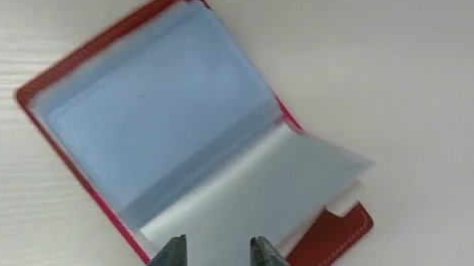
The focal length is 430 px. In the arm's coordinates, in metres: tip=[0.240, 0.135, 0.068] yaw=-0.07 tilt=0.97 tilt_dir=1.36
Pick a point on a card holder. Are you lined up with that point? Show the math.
Card holder: at (161, 117)
Where the gripper would land if it went straight down: (200, 240)
Offset right in the picture ≈ -0.016 m
Offset up in the picture ≈ 0.057 m
Picture right, in the arm's axes = (cos(yaw), sin(yaw)) = (cos(-0.07), sin(-0.07)) = (0.998, -0.070)
Picture up, in the arm's axes = (-sin(yaw), cos(yaw)) = (0.070, 0.998)
Move = offset right · picture right + offset up · picture up = -0.016 · (0.998, -0.070) + 0.057 · (0.070, 0.998) = (-0.012, 0.058) m
Goal = tip + move = (0.240, 0.135) + (-0.012, 0.058) = (0.228, 0.193) m
Distance to move = √((-0.012)² + 0.058²) = 0.059 m
Lined up (within 0.02 m)? 0.059 ≥ 0.02, so no
